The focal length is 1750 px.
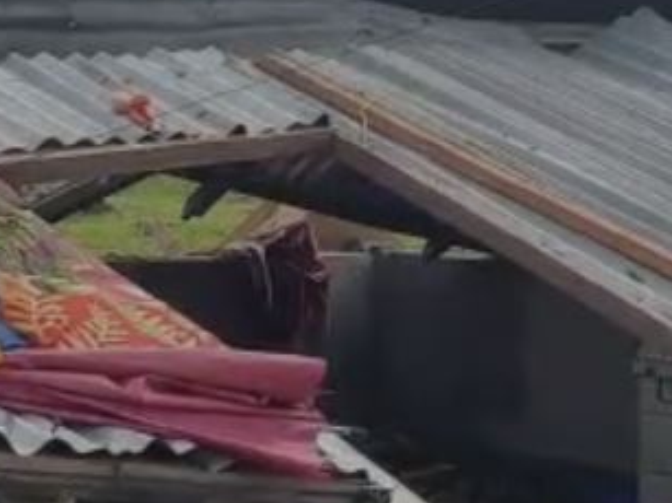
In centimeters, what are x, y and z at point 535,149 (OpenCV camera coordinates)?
(73, -38, 653)

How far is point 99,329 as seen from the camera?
405cm

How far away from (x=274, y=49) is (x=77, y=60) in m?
0.93

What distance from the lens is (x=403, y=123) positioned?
6273mm

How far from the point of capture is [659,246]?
19.3ft

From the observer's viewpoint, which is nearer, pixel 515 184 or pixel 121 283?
pixel 121 283

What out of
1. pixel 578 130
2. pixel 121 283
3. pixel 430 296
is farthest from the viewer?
pixel 430 296

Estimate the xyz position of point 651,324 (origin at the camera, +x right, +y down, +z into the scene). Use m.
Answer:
(0.94, 0.22, 5.30)

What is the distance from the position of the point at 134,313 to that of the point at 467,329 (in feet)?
18.2

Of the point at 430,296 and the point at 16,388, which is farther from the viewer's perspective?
the point at 430,296

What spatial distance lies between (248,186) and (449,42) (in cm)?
108

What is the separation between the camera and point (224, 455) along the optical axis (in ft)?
12.2

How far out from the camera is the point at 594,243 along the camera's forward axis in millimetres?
5813

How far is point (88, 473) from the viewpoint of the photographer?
3508mm

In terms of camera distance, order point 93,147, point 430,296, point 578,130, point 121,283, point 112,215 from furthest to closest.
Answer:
1. point 112,215
2. point 430,296
3. point 578,130
4. point 93,147
5. point 121,283

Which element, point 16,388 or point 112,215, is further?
point 112,215

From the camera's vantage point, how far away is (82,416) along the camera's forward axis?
143 inches

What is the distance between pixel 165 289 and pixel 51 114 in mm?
4148

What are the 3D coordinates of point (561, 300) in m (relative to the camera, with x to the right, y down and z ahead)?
(1.12, 0.25, 8.82)

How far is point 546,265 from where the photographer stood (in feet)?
18.0

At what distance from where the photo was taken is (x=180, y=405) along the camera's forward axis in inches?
147

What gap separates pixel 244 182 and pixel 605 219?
6.60ft

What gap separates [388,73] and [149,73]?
1081 mm
